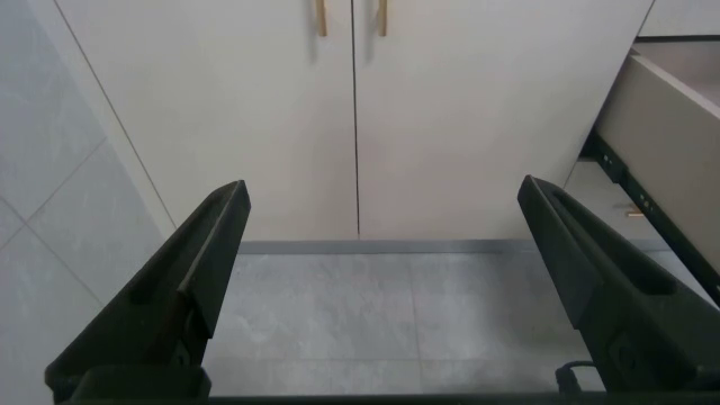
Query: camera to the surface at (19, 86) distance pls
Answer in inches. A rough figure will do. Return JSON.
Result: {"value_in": 19}
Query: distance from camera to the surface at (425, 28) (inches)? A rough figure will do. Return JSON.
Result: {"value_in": 21}
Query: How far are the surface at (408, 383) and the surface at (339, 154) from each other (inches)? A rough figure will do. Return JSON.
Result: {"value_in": 19}
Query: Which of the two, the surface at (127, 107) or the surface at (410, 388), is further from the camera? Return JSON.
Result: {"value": "surface at (410, 388)"}
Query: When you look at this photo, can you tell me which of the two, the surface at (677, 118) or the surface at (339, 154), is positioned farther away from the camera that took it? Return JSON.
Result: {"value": "surface at (339, 154)"}
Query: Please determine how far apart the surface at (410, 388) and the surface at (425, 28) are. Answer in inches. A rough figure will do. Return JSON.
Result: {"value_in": 26}
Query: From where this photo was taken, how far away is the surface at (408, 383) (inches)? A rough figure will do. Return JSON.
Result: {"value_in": 30}
